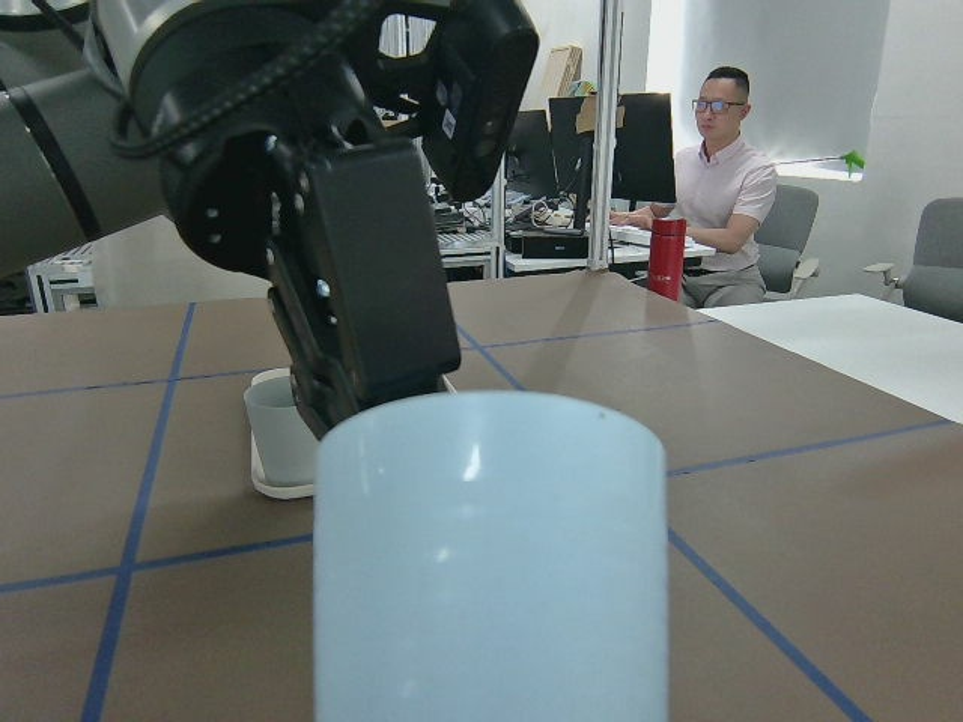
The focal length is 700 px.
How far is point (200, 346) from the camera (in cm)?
98.3
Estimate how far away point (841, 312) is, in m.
1.521
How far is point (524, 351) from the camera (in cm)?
96.2
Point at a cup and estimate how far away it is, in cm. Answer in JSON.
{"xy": [492, 540], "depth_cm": 13.9}
